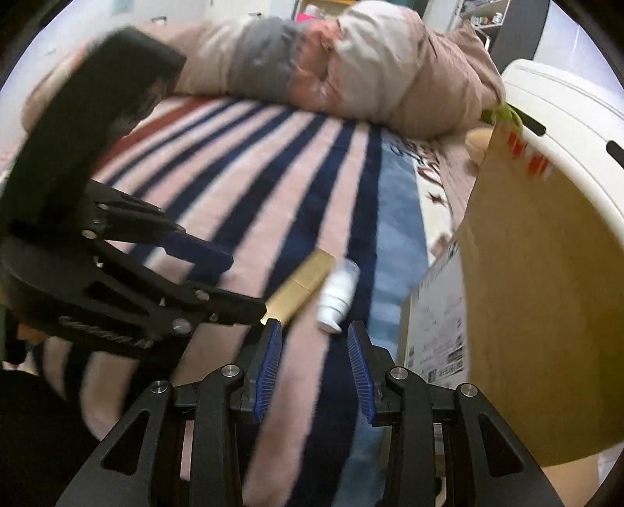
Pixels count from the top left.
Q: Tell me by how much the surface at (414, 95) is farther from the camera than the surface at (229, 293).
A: 265 mm
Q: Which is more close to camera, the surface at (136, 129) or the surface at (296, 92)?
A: the surface at (136, 129)
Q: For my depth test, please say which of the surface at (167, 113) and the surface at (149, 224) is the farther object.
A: the surface at (167, 113)
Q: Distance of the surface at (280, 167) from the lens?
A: 306 mm
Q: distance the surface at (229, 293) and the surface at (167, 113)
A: 509 mm
